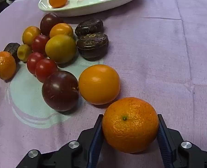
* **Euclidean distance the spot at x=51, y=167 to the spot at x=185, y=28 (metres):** 0.238
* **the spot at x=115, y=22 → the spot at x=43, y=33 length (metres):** 0.122
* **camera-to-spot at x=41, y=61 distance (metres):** 0.154
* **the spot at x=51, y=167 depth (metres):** 0.068
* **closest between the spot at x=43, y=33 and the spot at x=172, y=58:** spot at x=172, y=58
